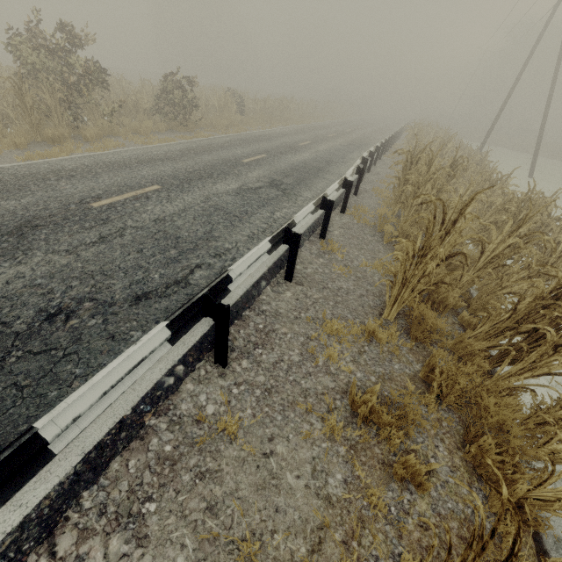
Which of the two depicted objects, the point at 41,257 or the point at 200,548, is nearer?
the point at 200,548

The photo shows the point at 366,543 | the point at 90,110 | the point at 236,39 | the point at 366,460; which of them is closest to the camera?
the point at 366,543

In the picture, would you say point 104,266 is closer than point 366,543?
No

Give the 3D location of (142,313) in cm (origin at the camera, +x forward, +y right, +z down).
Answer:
(346, -170, 41)

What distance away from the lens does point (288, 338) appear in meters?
3.75

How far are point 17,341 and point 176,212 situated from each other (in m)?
3.59

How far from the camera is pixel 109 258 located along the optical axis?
4.20 metres

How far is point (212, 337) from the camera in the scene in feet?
11.3

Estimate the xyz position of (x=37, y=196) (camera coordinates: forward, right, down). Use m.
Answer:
(5.51, -4.78, -1.66)

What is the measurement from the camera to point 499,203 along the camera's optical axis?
7008 millimetres

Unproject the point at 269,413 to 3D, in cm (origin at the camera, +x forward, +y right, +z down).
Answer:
(287, -12, 135)

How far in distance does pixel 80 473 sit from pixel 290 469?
65.3 inches

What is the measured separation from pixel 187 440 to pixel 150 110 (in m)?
17.2

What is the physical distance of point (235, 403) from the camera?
9.52 ft

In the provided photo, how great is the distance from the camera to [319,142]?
16.2 metres

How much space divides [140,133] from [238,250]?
11.0m

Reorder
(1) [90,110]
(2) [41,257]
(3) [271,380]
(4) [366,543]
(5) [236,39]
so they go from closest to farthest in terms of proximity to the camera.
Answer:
1. (4) [366,543]
2. (3) [271,380]
3. (2) [41,257]
4. (1) [90,110]
5. (5) [236,39]

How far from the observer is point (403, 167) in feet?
25.5

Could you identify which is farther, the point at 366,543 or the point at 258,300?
the point at 258,300

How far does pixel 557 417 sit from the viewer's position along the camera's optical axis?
10.7 ft
